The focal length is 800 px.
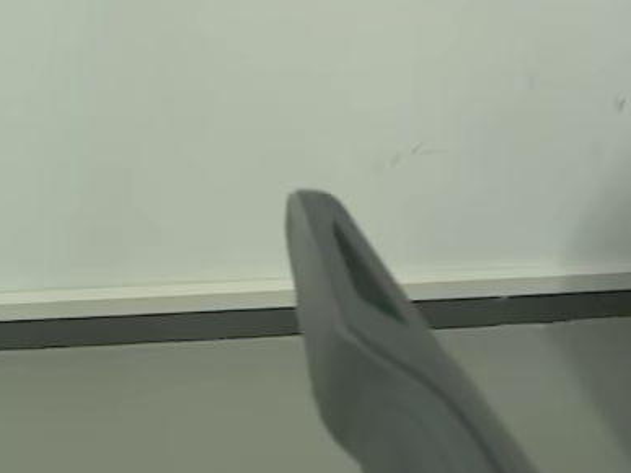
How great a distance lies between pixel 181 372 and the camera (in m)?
0.750

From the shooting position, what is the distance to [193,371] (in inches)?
29.76

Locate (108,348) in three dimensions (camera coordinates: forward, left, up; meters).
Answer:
(0.755, 0.199, -0.111)

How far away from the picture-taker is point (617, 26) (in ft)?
2.301

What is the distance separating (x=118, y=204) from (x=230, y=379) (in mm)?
205

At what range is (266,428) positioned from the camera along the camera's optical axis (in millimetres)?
724

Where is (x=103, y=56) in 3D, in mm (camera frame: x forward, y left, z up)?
(585, 160, 139)

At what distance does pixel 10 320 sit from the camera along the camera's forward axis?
2.298 ft

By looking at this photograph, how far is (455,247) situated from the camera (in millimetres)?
799

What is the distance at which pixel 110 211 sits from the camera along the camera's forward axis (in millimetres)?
669

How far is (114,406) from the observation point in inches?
27.76

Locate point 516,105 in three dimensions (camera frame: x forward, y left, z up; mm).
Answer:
(719, -167, 113)

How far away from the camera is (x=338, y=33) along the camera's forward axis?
0.631 metres
